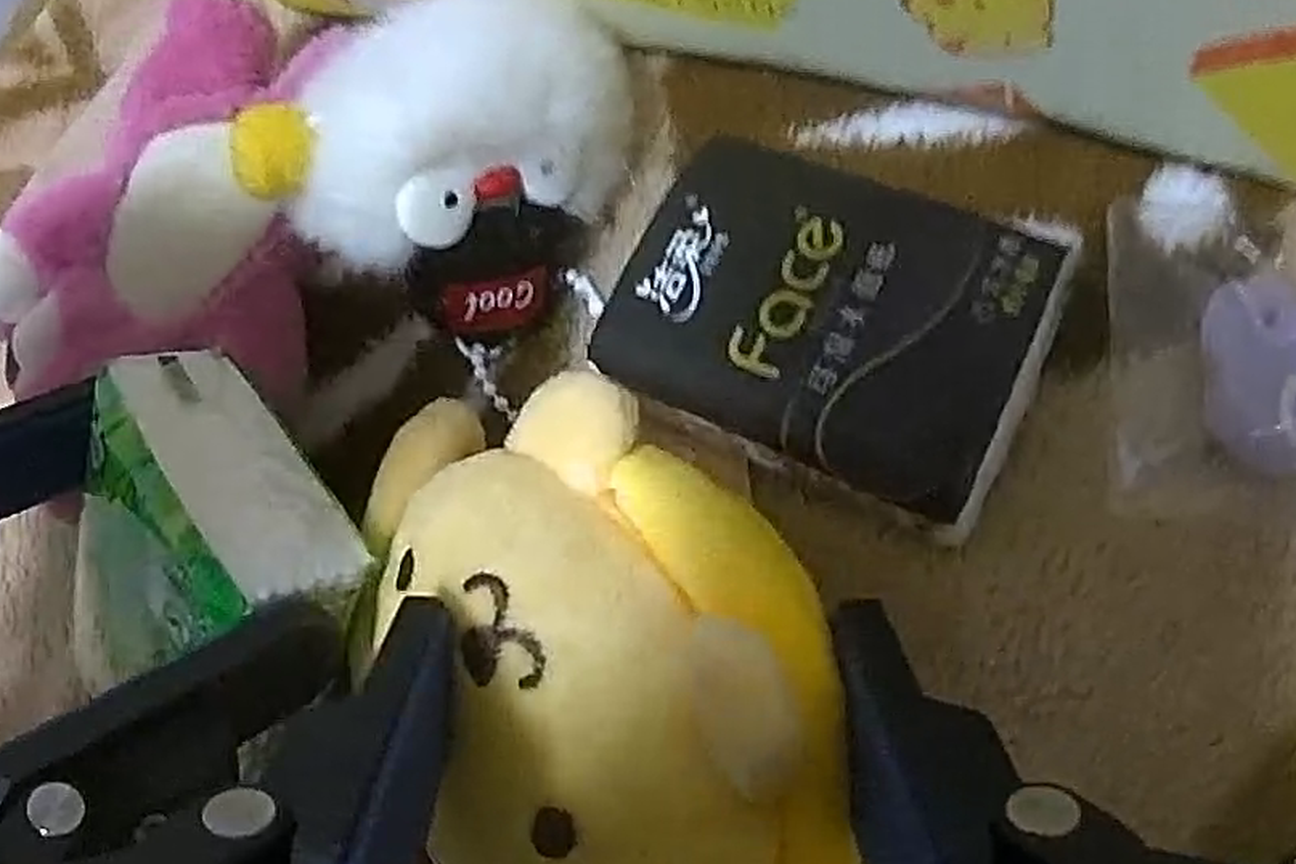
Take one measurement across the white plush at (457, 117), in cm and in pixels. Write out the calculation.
Physical size ≈ 5.3 cm
Edges: (312, 157), (625, 73)
Apparent size = √((625 − 312)² + (157 − 73)²) = 324 px
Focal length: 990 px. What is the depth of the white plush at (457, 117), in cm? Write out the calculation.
Distance = focal length × physical size ÷ apparent size = 990 × 5.3 ÷ 324 = 16.2 cm
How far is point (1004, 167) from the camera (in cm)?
16.2
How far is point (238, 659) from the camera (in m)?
0.11
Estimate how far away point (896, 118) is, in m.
0.17
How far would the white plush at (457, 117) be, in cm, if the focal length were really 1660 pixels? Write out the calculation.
Distance = focal length × physical size ÷ apparent size = 1660 × 5.3 ÷ 324 = 27.2 cm
